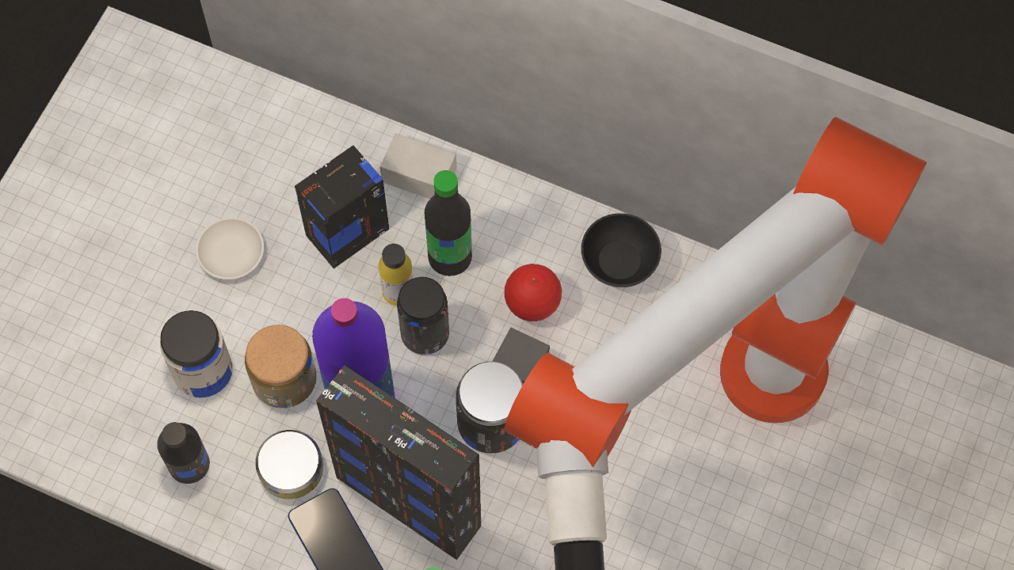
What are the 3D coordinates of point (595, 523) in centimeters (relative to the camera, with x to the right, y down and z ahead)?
(10.1, 27.3, 213.8)

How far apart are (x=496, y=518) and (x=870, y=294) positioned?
0.859 meters

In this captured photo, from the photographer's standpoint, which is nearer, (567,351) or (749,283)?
(749,283)

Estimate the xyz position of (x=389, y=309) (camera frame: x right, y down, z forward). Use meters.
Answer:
(-0.158, 0.034, 2.516)

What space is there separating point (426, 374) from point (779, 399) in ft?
1.521

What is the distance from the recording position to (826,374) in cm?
244.6

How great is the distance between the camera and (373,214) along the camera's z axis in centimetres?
248.6

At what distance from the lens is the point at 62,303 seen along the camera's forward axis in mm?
2517

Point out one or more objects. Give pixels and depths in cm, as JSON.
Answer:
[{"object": "bottle", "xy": [183, 453], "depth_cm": 233.2}]

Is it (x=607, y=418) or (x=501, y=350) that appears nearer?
(x=607, y=418)

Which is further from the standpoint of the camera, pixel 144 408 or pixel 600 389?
pixel 144 408

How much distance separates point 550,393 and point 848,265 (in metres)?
0.381

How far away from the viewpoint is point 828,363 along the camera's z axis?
2455 millimetres

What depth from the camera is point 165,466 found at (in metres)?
2.428

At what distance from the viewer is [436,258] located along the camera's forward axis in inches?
98.21

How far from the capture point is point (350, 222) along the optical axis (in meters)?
2.455

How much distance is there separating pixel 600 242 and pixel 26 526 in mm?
1162

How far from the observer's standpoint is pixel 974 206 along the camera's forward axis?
8.497 ft
